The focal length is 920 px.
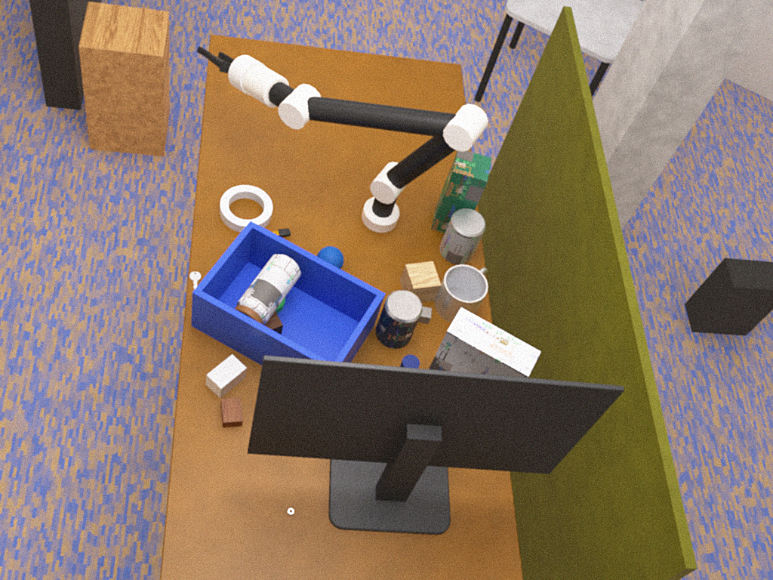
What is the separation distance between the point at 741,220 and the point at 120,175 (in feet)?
7.609

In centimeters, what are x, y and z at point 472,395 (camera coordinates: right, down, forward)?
(12.6, 15.5, 135.1)

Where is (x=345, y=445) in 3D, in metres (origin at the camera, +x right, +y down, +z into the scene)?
(-0.067, 0.254, 1.497)

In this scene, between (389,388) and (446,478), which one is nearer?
(389,388)

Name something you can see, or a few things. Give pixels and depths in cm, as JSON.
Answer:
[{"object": "box", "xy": [461, 187], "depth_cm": 188.1}]

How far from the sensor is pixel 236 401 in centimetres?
167.3

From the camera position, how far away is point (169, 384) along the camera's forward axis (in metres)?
2.707

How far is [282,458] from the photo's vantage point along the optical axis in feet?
5.426

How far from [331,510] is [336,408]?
1.012 feet

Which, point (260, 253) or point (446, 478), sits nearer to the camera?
point (446, 478)

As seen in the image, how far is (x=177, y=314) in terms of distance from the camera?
283.9 centimetres

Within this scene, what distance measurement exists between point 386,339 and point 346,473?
28.7 cm

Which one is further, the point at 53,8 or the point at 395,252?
the point at 53,8

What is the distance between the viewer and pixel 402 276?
1.896 meters

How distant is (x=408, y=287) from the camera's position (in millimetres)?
1868

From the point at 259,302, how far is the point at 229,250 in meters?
0.124

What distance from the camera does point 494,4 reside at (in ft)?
13.019

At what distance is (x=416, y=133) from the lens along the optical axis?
66.72 inches
